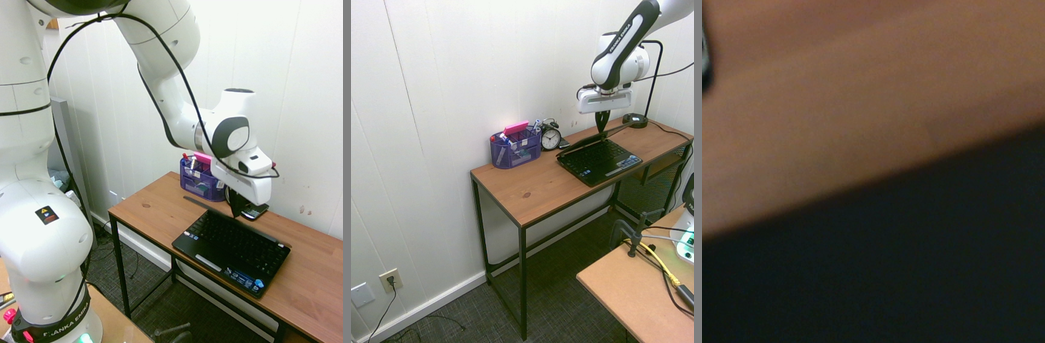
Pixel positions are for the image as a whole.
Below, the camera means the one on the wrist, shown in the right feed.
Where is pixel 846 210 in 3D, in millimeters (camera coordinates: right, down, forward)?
(-10, 15, 279)

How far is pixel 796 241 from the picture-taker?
0.898 feet

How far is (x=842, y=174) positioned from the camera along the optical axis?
0.299 metres

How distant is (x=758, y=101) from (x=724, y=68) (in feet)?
0.062

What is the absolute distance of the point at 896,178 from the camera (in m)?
0.302

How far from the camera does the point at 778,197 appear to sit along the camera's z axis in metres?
0.293

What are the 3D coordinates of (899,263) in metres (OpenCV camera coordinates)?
(0.010, 0.035, 0.277)

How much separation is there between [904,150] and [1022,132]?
0.050 m

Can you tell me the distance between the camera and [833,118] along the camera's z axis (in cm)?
29.9

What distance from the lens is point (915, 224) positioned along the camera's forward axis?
0.282m

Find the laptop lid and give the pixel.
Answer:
[891,322]

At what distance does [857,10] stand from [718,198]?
0.315 feet

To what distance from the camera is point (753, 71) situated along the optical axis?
29.3 centimetres

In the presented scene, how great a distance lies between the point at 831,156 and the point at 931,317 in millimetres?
75

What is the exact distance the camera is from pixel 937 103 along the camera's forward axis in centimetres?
30.8
